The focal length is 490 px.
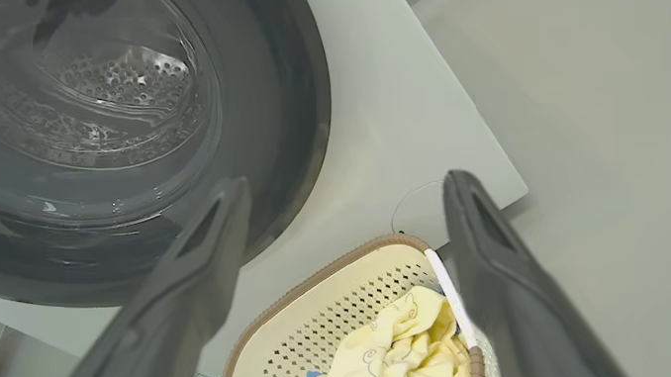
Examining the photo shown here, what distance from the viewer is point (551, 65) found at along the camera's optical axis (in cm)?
73.3

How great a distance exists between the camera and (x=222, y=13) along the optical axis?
372 mm

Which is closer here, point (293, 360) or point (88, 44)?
point (88, 44)

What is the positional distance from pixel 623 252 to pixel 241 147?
0.410m

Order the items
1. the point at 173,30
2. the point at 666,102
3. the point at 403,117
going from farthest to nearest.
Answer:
the point at 666,102
the point at 403,117
the point at 173,30

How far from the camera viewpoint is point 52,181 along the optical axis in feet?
1.695

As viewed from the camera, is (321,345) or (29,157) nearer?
(29,157)

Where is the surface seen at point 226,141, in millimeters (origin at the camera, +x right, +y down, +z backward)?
(-103, -44, -470)

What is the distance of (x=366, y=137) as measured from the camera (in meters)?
0.505

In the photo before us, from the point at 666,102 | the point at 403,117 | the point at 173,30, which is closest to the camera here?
the point at 173,30

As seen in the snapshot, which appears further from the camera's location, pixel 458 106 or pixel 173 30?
pixel 458 106

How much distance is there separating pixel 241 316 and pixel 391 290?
197mm

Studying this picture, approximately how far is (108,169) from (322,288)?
270 mm

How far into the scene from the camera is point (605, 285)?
0.517 m

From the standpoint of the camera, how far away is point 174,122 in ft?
1.660

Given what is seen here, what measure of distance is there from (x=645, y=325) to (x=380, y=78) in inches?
13.53

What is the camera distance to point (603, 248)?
1.765 ft

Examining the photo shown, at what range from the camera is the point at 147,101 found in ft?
1.616

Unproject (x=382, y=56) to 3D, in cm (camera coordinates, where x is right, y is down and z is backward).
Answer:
(4.4, -12.2, -44.6)

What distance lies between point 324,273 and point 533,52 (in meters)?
0.497

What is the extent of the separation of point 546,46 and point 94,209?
684mm

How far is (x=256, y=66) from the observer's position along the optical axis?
40.2 cm

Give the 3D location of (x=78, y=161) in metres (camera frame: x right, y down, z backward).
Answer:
(-0.267, -0.028, -0.519)
